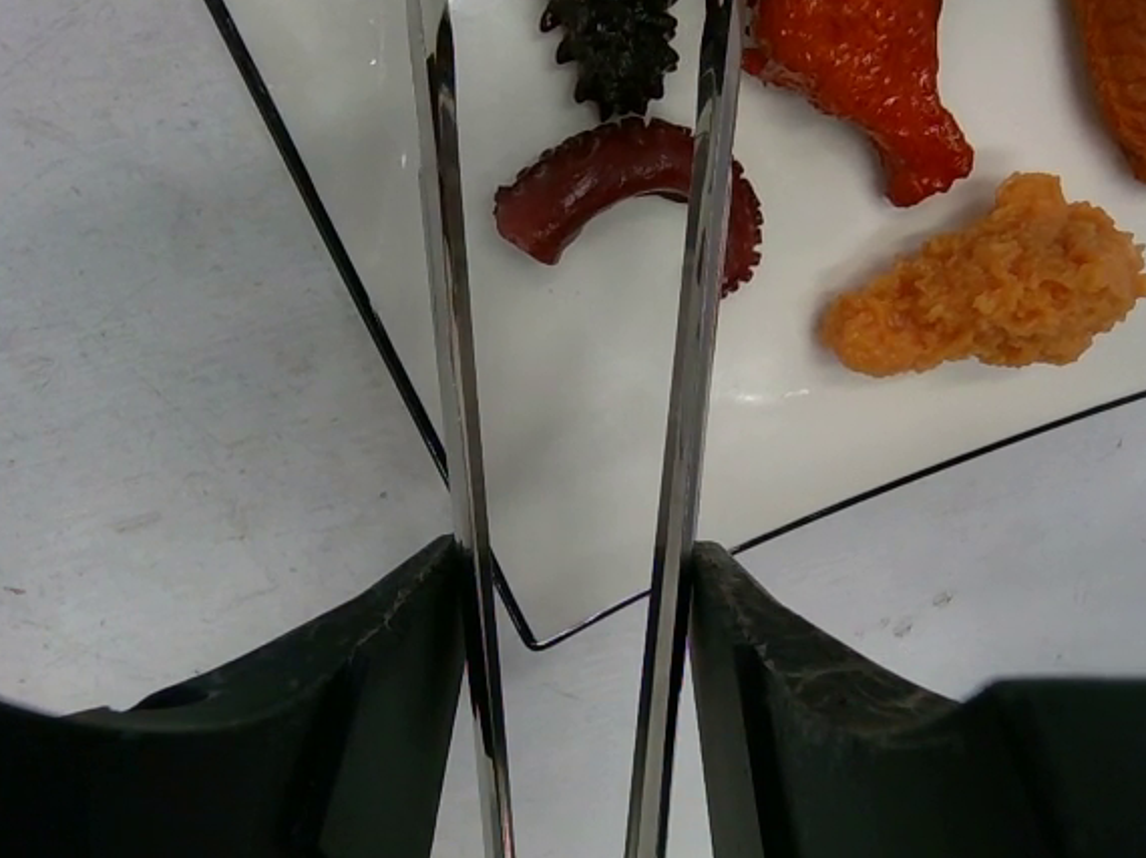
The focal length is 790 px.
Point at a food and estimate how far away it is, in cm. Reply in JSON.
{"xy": [1012, 290], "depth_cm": 16.8}
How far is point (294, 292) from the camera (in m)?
0.185
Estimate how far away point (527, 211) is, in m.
0.164
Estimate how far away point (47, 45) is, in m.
0.158
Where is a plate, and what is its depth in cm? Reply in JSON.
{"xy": [574, 338], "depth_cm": 19.1}
